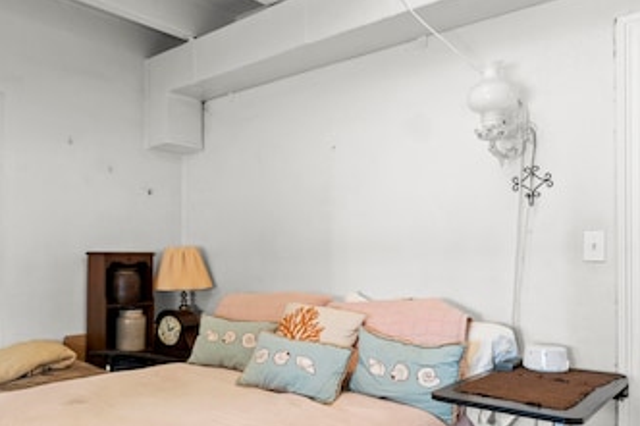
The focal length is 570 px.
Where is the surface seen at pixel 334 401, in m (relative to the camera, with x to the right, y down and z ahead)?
(0.05, 0.72, 2.18)

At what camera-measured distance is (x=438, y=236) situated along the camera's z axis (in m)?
2.82

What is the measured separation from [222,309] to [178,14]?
1.69 m

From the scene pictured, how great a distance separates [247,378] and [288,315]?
42cm

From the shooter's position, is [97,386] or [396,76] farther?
[396,76]

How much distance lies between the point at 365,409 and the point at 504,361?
656mm

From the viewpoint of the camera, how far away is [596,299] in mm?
2427

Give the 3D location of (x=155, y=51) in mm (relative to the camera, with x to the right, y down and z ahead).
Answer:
(-1116, -1077, 3804)

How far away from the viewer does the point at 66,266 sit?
3136mm

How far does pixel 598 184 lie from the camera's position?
246 cm

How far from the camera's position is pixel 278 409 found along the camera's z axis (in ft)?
6.63

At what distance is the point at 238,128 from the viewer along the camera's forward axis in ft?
11.9

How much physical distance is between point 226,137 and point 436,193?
1.46m

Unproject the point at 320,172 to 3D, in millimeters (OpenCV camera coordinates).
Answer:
(-17, -213, 3229)

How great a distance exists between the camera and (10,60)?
2934 millimetres

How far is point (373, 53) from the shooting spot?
310 cm

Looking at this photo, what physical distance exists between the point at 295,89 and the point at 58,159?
1421 millimetres

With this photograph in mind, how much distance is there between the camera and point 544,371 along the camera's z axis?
7.49ft

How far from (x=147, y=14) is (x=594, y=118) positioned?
7.12 ft

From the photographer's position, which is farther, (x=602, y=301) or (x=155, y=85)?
(x=155, y=85)

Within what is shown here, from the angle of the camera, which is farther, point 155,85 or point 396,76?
point 155,85

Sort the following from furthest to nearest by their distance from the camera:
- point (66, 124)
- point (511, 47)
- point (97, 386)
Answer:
point (66, 124) > point (511, 47) > point (97, 386)

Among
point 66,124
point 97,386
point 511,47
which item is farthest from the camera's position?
point 66,124
